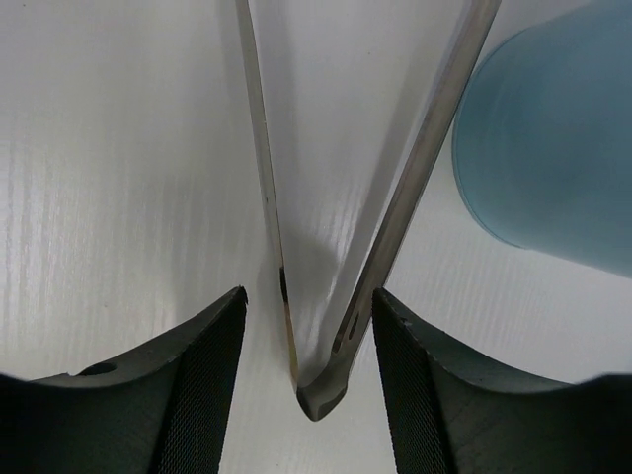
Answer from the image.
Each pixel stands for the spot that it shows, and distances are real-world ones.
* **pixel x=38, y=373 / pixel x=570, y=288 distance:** 25.6 centimetres
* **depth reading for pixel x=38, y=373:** 15.3 centimetres
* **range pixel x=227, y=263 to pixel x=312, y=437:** 9.7 centimetres
